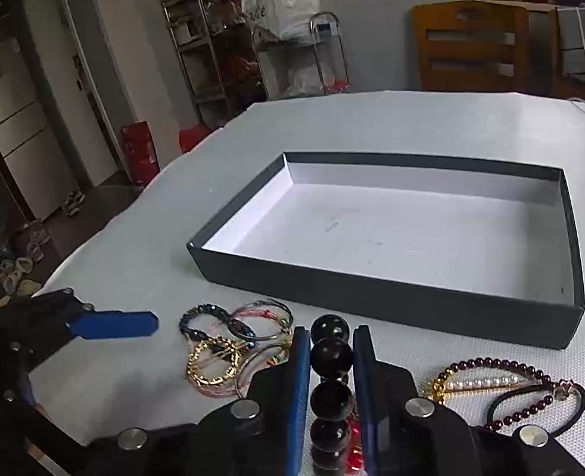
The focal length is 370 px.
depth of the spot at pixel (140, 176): 2.34 metres
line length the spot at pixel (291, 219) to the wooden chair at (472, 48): 1.09 metres
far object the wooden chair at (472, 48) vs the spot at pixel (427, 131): The wooden chair at (472, 48)
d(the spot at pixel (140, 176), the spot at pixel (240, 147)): 2.02 metres
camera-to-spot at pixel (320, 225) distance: 0.34 metres
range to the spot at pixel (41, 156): 2.73 metres
